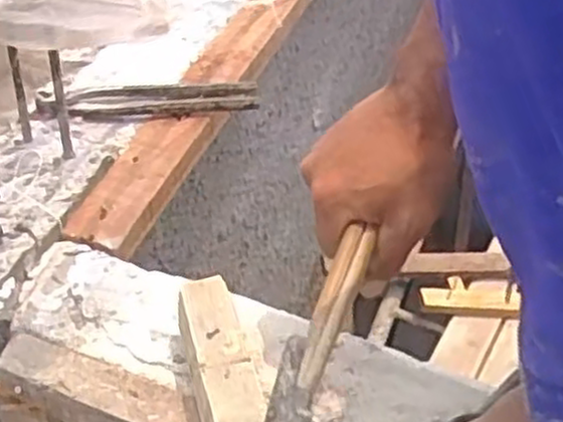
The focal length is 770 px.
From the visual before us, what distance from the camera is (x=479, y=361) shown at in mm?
2037

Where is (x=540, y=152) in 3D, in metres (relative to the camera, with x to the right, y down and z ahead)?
(0.094, -0.023, 0.310)

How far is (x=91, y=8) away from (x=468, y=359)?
177.7cm

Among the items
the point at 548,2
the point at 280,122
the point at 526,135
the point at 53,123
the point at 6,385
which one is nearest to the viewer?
the point at 548,2

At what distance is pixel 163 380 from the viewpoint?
556 millimetres

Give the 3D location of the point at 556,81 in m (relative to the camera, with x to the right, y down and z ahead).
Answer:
(0.088, -0.043, 0.271)

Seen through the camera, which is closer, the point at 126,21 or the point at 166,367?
the point at 126,21

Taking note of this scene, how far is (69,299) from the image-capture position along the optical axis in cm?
59.4

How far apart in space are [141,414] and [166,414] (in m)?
0.018

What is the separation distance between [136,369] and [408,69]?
28.3 centimetres

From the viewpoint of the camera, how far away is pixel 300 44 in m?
1.227

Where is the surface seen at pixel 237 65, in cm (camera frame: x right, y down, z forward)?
(-4.7, -15.2, 80.1)

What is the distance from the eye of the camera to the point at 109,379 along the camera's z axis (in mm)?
548

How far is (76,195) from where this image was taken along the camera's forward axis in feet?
2.127

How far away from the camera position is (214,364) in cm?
50.6

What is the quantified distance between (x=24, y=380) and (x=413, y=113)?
33.2 centimetres

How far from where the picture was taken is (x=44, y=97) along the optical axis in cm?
72.8

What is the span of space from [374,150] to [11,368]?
0.995 ft

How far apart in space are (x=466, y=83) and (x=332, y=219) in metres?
0.195

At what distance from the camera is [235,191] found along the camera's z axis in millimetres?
1134

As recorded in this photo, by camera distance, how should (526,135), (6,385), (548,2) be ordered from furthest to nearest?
(6,385)
(526,135)
(548,2)

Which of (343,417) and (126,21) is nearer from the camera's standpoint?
(126,21)

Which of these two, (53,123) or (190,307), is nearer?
(190,307)
